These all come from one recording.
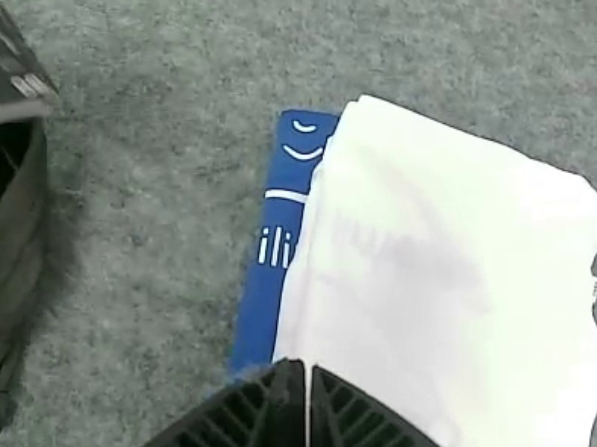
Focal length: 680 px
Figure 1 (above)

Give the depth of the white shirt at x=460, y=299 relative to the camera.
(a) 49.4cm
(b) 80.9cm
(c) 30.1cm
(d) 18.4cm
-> (c) 30.1cm
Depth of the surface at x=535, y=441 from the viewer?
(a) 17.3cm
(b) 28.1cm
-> (b) 28.1cm
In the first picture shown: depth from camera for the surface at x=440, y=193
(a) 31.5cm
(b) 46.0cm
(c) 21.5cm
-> (a) 31.5cm
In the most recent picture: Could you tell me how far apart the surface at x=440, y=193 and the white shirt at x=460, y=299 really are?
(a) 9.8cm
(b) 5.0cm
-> (b) 5.0cm
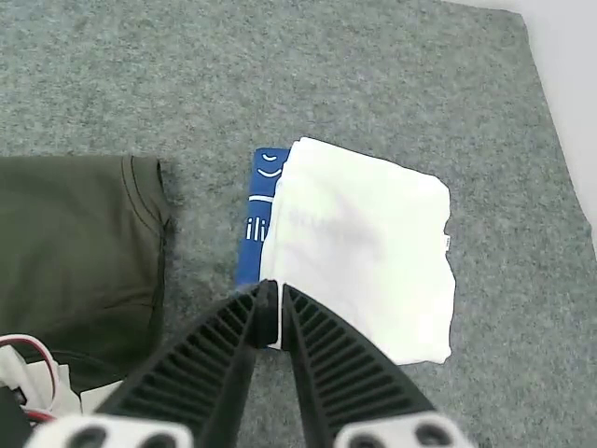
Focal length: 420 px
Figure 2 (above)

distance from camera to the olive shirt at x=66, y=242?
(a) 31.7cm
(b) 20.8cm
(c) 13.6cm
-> (a) 31.7cm
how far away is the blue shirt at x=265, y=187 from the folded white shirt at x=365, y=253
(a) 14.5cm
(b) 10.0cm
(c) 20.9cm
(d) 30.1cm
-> (b) 10.0cm
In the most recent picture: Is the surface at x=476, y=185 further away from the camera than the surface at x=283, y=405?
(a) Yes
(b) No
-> (a) Yes
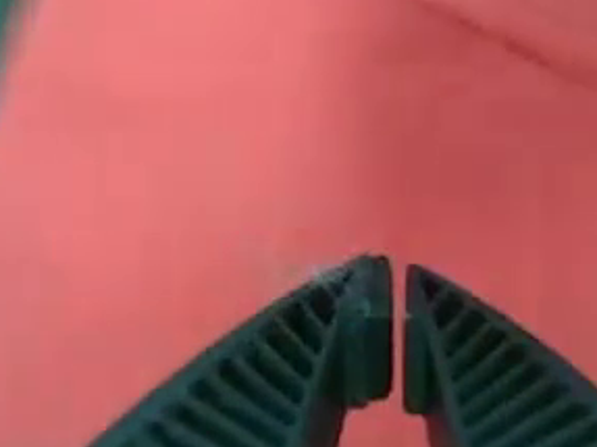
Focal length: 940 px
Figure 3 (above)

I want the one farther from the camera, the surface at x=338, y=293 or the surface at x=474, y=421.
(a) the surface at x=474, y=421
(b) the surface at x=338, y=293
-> (b) the surface at x=338, y=293
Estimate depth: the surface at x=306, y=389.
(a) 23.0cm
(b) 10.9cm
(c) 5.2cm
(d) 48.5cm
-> (b) 10.9cm
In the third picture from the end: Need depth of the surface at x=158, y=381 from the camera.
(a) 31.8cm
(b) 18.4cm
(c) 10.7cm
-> (a) 31.8cm
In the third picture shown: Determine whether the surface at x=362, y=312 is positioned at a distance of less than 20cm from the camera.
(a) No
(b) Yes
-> (b) Yes
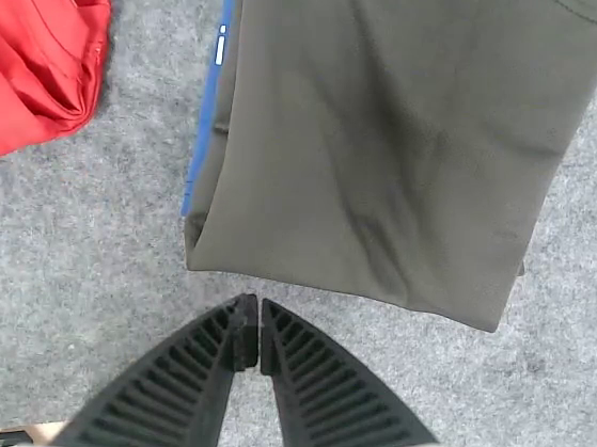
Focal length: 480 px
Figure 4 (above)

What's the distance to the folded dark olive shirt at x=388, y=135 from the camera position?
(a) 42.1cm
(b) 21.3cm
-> (b) 21.3cm
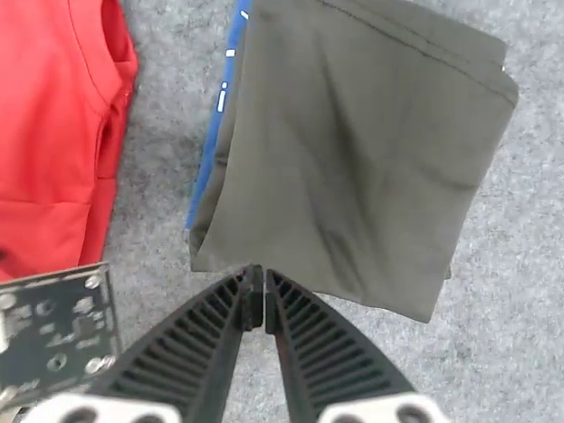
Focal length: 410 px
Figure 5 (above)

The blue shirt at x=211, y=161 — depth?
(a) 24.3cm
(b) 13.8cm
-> (a) 24.3cm
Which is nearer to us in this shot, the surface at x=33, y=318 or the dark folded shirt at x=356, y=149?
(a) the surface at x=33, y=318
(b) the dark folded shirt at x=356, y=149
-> (a) the surface at x=33, y=318
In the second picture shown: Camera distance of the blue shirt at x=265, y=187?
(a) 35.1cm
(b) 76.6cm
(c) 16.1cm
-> (a) 35.1cm
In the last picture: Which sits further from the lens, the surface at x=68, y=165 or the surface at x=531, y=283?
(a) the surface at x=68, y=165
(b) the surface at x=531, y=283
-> (b) the surface at x=531, y=283
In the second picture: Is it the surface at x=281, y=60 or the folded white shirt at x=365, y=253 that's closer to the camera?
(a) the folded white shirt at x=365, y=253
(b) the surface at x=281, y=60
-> (a) the folded white shirt at x=365, y=253
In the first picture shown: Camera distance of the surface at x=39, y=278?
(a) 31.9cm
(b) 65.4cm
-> (a) 31.9cm
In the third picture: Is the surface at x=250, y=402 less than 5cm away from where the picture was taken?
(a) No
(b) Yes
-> (a) No
